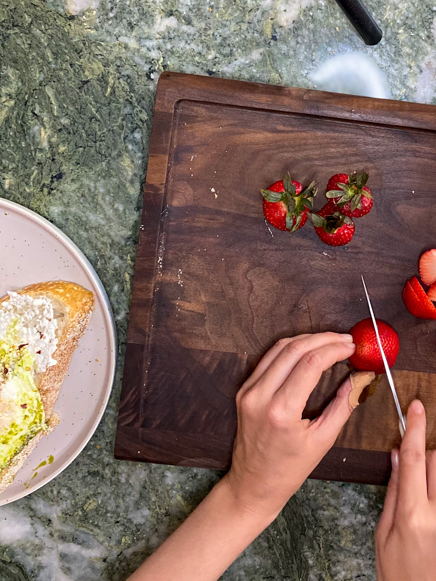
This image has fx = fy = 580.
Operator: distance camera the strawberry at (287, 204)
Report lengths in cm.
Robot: 37.7 cm.
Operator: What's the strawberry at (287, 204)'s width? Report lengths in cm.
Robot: 3.2 cm.
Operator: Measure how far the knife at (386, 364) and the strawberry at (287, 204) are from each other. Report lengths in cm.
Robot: 12.8 cm.
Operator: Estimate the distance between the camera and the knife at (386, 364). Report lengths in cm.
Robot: 39.6 cm.
